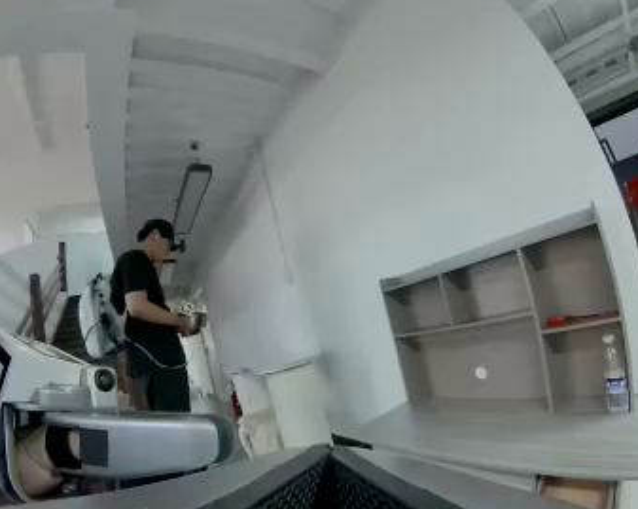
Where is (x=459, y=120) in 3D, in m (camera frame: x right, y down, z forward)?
(0.535, -0.542, 1.025)

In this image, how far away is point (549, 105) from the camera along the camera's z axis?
0.751m

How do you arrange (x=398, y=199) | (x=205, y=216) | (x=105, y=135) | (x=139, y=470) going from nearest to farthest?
(x=139, y=470) → (x=398, y=199) → (x=105, y=135) → (x=205, y=216)

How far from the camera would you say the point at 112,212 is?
2.344 meters

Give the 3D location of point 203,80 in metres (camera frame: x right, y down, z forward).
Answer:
(-0.716, -1.108, 1.649)

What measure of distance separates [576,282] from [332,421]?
5.440 ft

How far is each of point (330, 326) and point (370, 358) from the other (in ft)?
1.181

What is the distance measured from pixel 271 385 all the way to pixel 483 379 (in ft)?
3.290

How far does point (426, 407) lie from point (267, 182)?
1.933 m

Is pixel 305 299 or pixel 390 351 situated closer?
pixel 390 351

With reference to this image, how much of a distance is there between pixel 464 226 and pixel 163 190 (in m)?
2.537

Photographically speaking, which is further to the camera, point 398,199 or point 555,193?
point 398,199

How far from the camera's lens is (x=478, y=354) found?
0.976m

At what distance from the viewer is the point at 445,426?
81.1cm

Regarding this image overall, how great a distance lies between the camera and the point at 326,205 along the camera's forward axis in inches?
67.03

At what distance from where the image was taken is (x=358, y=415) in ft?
5.029

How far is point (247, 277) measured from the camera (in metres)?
2.701

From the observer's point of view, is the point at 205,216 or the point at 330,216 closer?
the point at 330,216

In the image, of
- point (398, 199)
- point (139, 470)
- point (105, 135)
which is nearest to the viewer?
point (139, 470)

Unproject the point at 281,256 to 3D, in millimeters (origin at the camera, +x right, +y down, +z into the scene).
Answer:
(-286, 12, 2159)

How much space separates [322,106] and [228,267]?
206.0 cm

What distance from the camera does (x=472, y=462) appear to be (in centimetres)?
55.9

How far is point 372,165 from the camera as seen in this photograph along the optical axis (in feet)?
4.599
